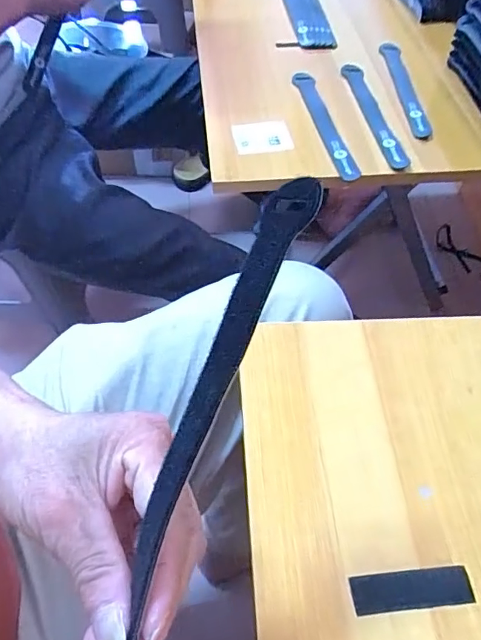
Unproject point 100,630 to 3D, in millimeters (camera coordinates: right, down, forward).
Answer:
(-52, 115, 177)

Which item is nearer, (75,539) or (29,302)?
(75,539)

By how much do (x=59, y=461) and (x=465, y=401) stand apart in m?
0.279

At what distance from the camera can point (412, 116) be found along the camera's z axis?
54.7cm

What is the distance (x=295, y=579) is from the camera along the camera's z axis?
277 millimetres

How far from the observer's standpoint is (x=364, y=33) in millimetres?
874

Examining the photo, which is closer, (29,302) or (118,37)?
(29,302)

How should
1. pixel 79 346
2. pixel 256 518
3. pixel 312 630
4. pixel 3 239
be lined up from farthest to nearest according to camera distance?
pixel 3 239 > pixel 79 346 > pixel 256 518 > pixel 312 630

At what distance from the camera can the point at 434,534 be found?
0.293 meters

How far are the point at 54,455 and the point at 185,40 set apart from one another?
1898mm

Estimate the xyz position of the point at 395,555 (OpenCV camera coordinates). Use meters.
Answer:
(0.093, 0.141, 0.285)

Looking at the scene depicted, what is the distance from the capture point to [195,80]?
91.2 cm

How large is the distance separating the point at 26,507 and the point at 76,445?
0.031m

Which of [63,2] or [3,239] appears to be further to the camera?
[3,239]

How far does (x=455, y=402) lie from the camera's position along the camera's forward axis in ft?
1.132

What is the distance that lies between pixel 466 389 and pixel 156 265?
19.36 inches

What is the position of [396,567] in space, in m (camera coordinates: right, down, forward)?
(0.092, 0.146, 0.281)

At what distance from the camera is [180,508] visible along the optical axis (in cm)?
19.3

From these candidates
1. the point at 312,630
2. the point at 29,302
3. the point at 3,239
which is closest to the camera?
the point at 312,630

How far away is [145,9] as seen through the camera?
4.753 ft

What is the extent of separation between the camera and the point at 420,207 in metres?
1.116

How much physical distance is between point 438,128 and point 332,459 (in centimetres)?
77.8

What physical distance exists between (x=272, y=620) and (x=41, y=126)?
2.386ft
